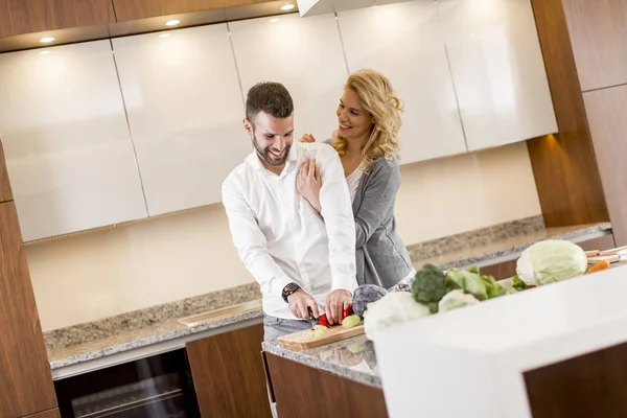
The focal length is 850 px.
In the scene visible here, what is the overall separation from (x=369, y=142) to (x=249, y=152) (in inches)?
40.1

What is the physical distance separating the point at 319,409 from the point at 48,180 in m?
2.06

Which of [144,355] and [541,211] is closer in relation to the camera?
[144,355]

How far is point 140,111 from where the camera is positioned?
12.4ft

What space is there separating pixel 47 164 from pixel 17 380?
2.98ft

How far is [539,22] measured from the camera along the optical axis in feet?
14.3

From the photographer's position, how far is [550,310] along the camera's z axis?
1451 millimetres

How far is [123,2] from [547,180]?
2.41m

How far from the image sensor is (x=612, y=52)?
425 cm

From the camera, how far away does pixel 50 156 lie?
3627mm

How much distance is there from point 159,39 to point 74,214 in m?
0.88

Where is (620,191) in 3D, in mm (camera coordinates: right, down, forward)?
(1519, -85, 4223)

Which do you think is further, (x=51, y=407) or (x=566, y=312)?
(x=51, y=407)

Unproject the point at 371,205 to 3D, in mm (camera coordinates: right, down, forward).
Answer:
(198, -12, 2908)

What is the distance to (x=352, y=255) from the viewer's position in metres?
2.64

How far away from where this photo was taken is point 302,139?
315cm

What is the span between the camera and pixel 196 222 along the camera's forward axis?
415cm

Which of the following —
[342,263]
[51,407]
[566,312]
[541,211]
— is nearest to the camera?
[566,312]

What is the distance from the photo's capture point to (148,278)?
13.3 ft

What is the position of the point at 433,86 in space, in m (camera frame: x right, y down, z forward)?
(0.59, -0.61, 4.21)

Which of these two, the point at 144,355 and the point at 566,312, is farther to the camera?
the point at 144,355

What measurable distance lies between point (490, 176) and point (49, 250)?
7.67 ft

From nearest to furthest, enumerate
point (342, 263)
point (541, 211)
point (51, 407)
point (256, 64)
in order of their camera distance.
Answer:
point (342, 263) → point (51, 407) → point (256, 64) → point (541, 211)
